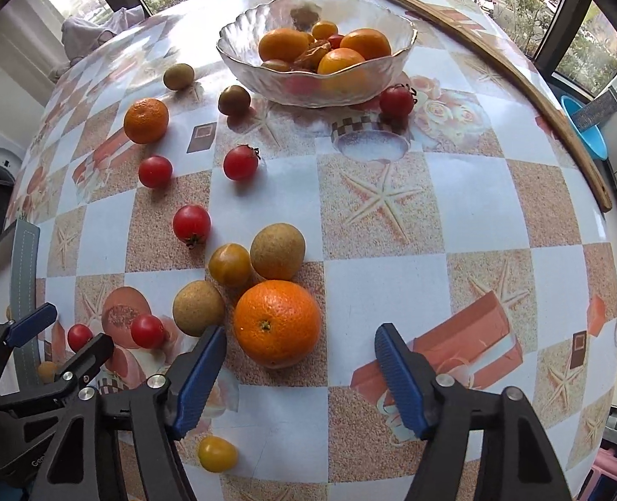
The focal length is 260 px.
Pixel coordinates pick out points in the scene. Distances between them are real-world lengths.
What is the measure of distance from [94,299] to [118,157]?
12.0 cm

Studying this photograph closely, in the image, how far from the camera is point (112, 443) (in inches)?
1.94

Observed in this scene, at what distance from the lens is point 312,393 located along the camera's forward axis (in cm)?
11.7

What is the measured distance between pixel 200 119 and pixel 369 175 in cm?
13.0

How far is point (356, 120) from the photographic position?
0.151 metres

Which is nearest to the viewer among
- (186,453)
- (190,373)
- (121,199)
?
(190,373)

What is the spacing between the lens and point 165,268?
0.141 meters

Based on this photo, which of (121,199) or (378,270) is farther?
(121,199)

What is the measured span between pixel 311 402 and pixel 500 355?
10.8 centimetres

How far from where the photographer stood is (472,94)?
149 millimetres

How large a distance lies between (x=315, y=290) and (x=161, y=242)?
0.327 ft

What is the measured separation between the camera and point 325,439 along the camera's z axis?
11.0 centimetres

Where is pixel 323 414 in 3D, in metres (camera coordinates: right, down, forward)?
(0.008, 0.082, 0.113)

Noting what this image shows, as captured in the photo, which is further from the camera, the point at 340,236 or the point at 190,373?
the point at 340,236

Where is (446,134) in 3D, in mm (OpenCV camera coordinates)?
(90, -77, 143)

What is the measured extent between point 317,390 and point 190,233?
0.104 meters

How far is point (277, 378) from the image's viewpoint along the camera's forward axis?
0.120m

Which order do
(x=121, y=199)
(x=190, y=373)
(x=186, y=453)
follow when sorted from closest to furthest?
(x=190, y=373)
(x=186, y=453)
(x=121, y=199)

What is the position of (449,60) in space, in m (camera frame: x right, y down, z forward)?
(0.125, -0.169, 0.160)

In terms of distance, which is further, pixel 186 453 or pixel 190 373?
pixel 186 453

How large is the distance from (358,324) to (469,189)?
4.07 inches

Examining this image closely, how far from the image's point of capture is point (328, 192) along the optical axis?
14.1cm

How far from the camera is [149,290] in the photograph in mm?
139
